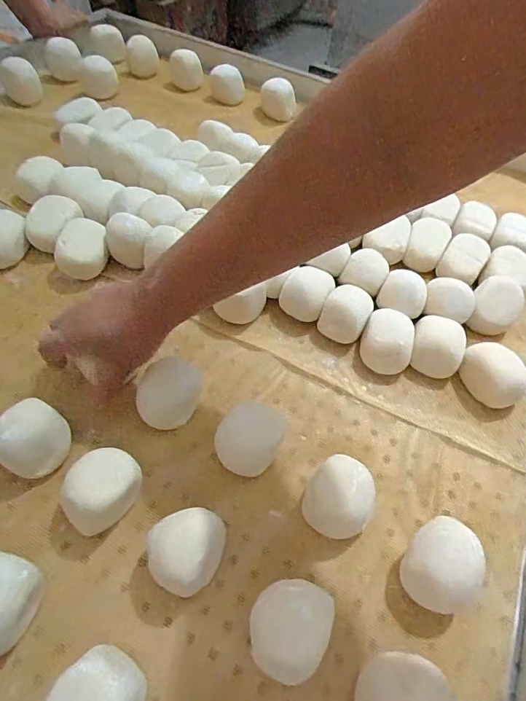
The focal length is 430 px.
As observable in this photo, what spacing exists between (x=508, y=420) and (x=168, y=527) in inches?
13.91

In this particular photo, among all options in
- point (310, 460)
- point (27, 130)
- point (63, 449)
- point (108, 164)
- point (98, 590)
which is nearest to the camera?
point (98, 590)

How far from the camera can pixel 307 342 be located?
0.485m

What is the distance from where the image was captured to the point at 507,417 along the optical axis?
446 millimetres

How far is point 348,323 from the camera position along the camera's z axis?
1.525ft

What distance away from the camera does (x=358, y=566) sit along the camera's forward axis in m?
0.351

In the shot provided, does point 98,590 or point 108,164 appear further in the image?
point 108,164

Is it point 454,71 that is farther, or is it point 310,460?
point 310,460

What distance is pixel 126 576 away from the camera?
0.333 m

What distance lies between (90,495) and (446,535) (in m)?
0.268

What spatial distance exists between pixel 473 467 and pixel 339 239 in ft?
0.896

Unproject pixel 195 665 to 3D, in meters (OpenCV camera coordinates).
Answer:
(-0.048, 0.225, 0.306)

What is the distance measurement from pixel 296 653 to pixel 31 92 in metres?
0.904

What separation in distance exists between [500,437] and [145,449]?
0.352m

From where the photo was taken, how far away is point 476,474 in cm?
40.8

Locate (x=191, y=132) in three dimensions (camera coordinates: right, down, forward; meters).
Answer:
(-0.128, -0.389, 0.766)

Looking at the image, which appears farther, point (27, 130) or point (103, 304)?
point (27, 130)

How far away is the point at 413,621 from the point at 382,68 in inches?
14.69

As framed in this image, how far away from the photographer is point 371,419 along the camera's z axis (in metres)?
0.435

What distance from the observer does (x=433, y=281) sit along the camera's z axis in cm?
50.2

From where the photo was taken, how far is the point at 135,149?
587 mm

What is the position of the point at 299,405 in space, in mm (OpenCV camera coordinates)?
(37, 56, 438)

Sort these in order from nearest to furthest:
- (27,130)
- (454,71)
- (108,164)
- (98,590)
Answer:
(454,71)
(98,590)
(108,164)
(27,130)
